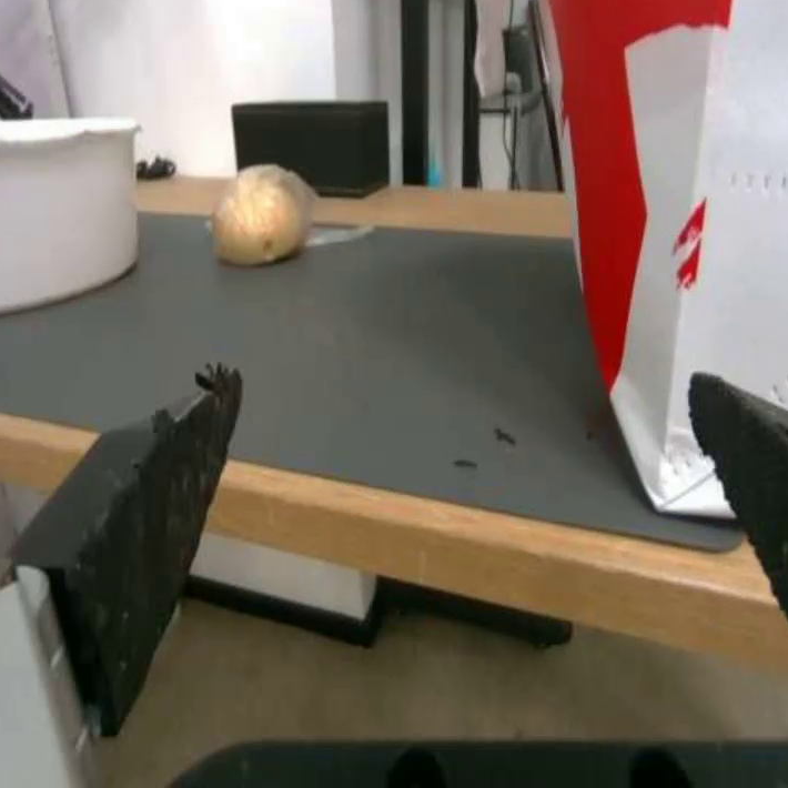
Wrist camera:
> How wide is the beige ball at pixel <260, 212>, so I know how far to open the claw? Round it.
Something like 9 cm.
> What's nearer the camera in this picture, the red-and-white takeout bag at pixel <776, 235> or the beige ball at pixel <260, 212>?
The red-and-white takeout bag sits closer.
